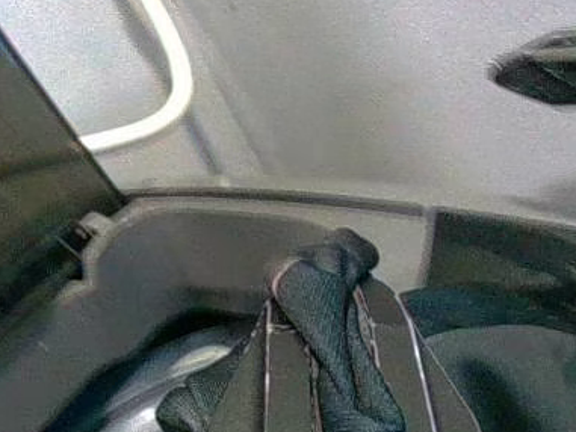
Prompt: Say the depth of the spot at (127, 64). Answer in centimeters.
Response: It's roughly 72.4 centimeters from the lens.

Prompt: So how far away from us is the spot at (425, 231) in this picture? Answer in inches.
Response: It's about 12.4 inches away.

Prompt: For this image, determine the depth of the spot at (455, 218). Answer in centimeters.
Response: Depth: 30.9 centimeters.

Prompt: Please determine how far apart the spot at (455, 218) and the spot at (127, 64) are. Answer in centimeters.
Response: It comes to 53.0 centimeters.

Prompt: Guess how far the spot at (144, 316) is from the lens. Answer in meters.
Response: Approximately 0.464 meters.

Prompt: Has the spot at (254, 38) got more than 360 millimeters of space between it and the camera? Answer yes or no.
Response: Yes.

